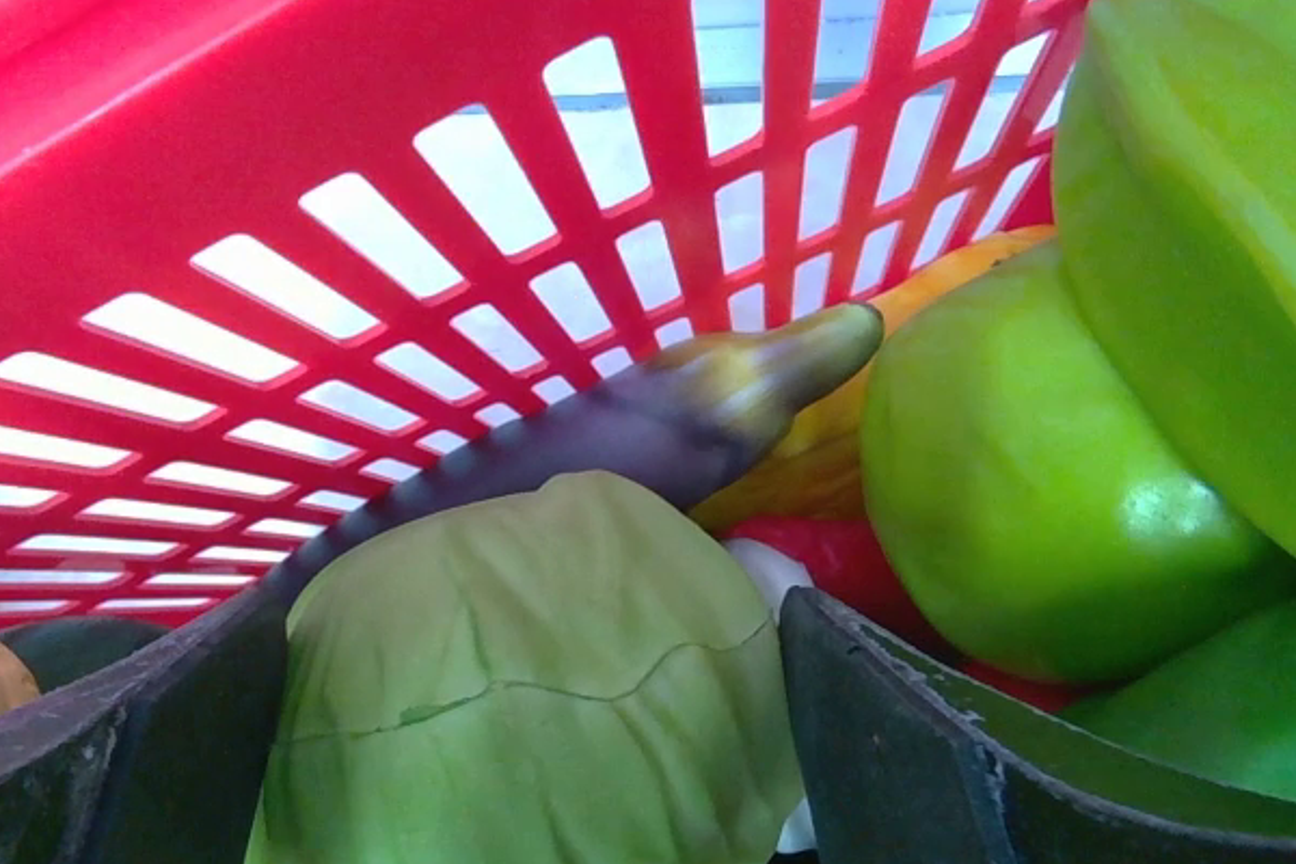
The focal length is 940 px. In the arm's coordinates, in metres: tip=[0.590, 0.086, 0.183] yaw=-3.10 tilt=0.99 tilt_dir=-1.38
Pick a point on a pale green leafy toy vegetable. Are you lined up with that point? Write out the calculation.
Pale green leafy toy vegetable: pixel (528, 795)
Going straight down, the gripper lands at: (533, 603)
Offset right in the image ≈ 0.006 m
Offset up in the image ≈ -0.023 m
Image right, in the arm's axes = (cos(yaw), sin(yaw)) = (cos(-3.10), sin(-3.10)) = (-0.999, -0.042)
Image up, in the arm's axes = (-sin(yaw), cos(yaw)) = (0.042, -0.999)
Move = offset right * image right + offset up * image up = 0.006 * (-0.999, -0.042) + (-0.023) * (0.042, -0.999) = (-0.007, 0.023) m
Goal = tip + move = (0.590, 0.086) + (-0.007, 0.023) = (0.583, 0.109) m
Length of the move = sqrt((-0.007)^2 + 0.023^2) = 0.024 m
Lined up (within 0.02 m)? 0.024 >= 0.02, so no
